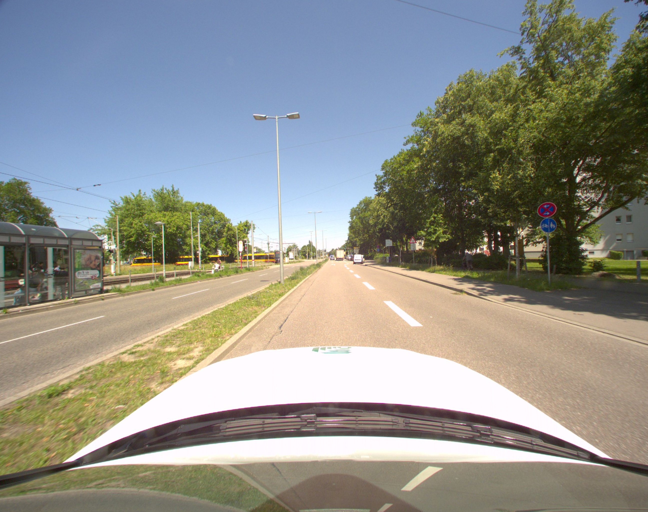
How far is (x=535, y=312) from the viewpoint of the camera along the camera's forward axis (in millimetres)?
6399

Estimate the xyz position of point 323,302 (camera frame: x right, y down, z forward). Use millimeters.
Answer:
(-168, 1588, 8078)

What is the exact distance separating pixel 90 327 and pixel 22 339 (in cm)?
107

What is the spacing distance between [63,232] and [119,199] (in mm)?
61093

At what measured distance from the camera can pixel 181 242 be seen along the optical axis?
2348 inches

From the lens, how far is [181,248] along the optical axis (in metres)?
60.6

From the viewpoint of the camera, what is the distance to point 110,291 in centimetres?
1199

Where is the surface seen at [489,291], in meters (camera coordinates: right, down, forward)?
(6.26, 1.42, 9.43)

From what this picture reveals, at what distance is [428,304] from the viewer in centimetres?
771

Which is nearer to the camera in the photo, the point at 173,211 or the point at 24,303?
the point at 24,303

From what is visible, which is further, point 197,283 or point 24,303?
point 197,283

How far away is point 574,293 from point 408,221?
2710 centimetres

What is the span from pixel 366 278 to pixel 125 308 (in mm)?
12553

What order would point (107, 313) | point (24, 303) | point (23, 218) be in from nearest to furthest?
point (107, 313) < point (24, 303) < point (23, 218)

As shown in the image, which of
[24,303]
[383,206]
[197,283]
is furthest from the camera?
[383,206]

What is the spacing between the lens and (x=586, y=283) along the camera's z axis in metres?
10.2

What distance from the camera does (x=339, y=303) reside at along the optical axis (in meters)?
7.98

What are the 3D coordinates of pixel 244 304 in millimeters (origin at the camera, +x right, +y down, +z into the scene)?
(-2619, 1537, 7522)

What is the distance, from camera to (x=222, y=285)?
15.6m

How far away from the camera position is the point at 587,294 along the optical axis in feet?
26.7

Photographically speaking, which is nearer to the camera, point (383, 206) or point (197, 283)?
point (197, 283)

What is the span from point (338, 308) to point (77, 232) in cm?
1260

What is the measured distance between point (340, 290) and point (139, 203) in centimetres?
6669
